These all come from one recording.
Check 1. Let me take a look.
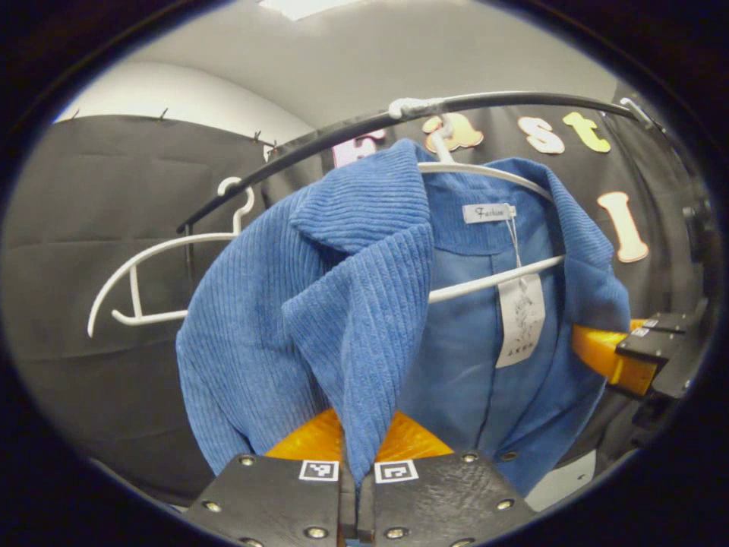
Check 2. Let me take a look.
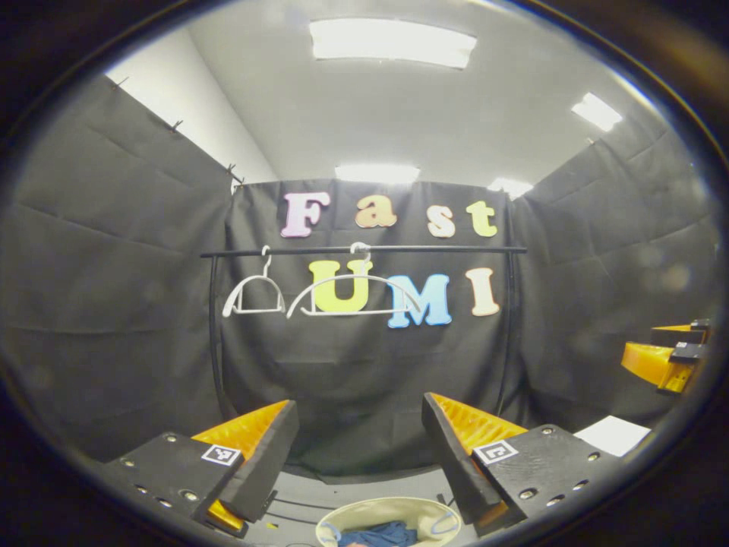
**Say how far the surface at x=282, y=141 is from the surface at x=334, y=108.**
~92.6 cm

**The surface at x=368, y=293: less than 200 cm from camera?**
yes

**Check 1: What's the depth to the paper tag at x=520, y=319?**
~18.2 cm

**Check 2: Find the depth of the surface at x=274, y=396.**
~107.1 cm

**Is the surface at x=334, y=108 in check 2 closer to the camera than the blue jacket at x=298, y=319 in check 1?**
no

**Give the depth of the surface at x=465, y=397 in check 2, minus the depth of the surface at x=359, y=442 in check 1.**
103.6 cm

